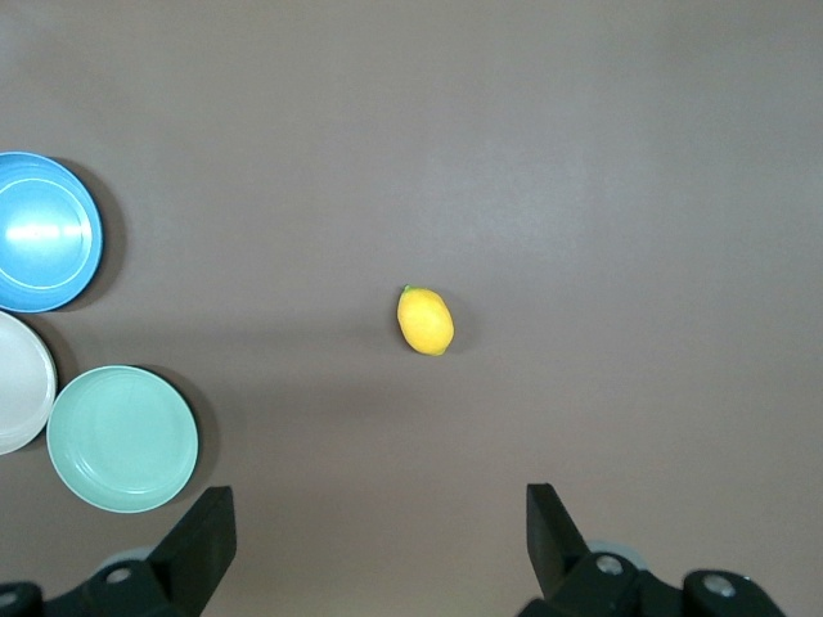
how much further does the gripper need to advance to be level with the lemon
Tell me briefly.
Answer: Estimated 16.3 inches.
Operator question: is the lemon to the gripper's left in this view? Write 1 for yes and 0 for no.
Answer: 0
